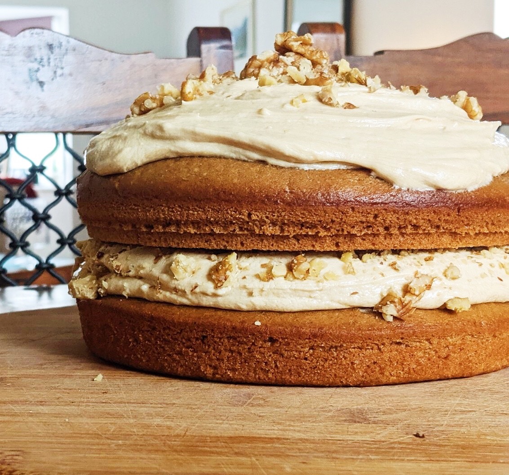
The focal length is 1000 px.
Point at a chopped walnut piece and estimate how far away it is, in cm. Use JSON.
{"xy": [404, 300], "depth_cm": 38.1}
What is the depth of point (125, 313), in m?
0.405
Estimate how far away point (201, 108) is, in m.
0.398
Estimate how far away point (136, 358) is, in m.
0.406
